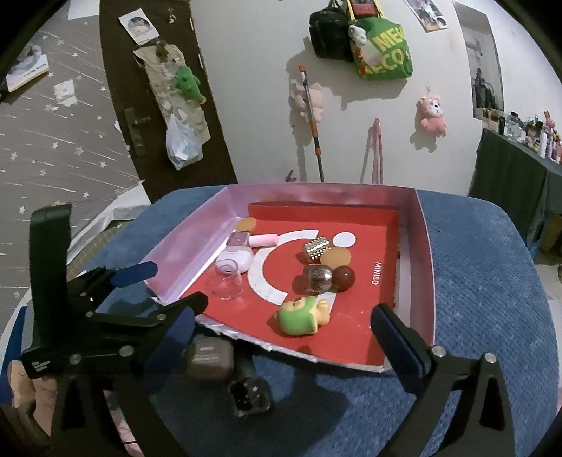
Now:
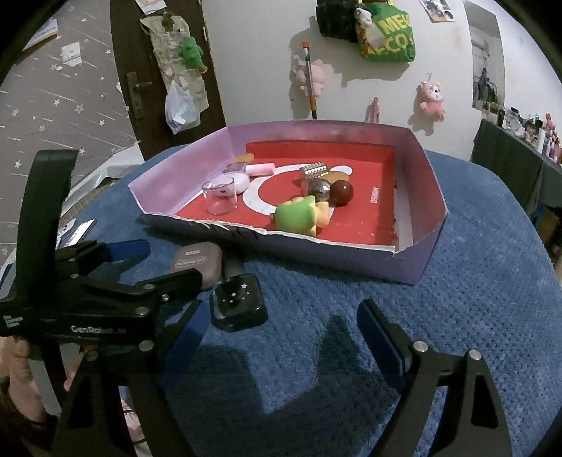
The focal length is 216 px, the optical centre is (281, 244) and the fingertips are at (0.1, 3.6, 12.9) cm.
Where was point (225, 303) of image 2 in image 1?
[240, 403]
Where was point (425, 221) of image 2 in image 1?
[422, 317]
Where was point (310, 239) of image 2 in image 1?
[308, 359]
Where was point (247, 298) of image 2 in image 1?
[258, 400]
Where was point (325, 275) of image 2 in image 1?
[324, 371]
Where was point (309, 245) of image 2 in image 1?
[308, 361]
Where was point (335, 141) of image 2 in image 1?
[337, 203]
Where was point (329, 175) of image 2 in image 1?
[332, 253]
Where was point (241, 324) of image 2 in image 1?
[254, 416]
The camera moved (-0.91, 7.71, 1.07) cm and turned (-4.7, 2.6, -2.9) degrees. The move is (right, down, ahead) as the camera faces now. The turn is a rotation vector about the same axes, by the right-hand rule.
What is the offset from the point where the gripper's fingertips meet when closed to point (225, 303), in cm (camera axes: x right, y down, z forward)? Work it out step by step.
Match in image 1: (240, 403)
Lens distortion: too large to triangulate
Estimated depth ≈ 13.7 cm
Right of the camera ≈ -3.8 cm
Down from the camera ≈ 4.0 cm
From the fingertips = (right, down, depth) - fingertips = (-3.8, 4.0, 13.7) - (0.1, 3.6, 12.9) = (-3.9, 0.4, 0.8) cm
Would closing now pinch that exact spot? maybe
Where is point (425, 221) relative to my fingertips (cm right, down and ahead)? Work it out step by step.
Match in image 1: (422, 317)
Lens distortion: too large to triangulate
Estimated depth ≈ 13.8 cm
Right of the camera ≈ 11.1 cm
Down from the camera ≈ -1.7 cm
From the fingertips = (right, down, depth) - fingertips = (11.1, -1.7, 13.8) - (0.1, 3.6, 12.9) = (11.0, -5.3, 0.9) cm
Would closing now pinch that exact spot? no
